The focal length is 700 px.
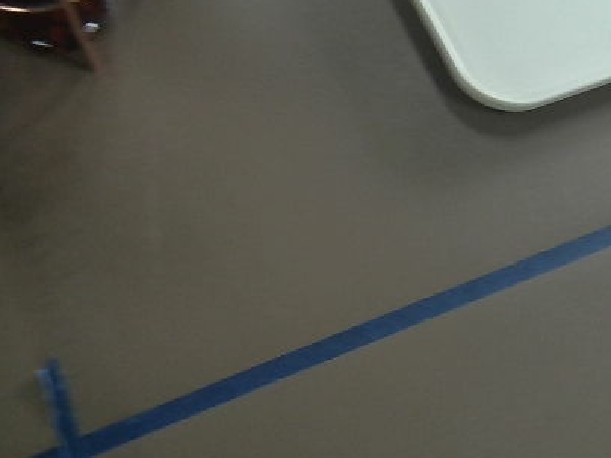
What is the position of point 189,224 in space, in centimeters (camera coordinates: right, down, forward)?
(-5.4, -0.2, 33.3)

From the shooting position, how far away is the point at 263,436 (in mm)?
306

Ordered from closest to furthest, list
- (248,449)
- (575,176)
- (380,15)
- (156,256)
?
(248,449) → (156,256) → (575,176) → (380,15)

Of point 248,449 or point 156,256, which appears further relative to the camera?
point 156,256

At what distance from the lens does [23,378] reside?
30.8 centimetres

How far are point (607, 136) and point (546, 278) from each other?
0.288 ft

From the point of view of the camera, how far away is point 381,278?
33.1 cm

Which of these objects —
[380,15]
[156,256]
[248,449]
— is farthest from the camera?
[380,15]

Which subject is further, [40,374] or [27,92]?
[27,92]

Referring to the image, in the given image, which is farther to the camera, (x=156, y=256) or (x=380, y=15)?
(x=380, y=15)

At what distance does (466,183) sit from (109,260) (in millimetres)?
176

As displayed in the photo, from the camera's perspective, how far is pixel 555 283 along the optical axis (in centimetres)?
33.6

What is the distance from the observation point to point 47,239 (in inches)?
12.88

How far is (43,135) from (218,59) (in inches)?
3.67

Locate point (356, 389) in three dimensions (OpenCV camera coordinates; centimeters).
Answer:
(2.3, 7.2, 31.4)

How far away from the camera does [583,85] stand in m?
0.361

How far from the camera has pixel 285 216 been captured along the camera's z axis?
338 mm

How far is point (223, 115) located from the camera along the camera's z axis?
1.154 feet

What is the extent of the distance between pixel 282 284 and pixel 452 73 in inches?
5.66

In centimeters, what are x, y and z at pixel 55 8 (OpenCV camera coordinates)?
(-11.6, -10.2, 33.1)

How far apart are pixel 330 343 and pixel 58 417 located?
12.1cm

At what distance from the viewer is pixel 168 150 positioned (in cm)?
34.4

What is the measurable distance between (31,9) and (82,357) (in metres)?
0.160
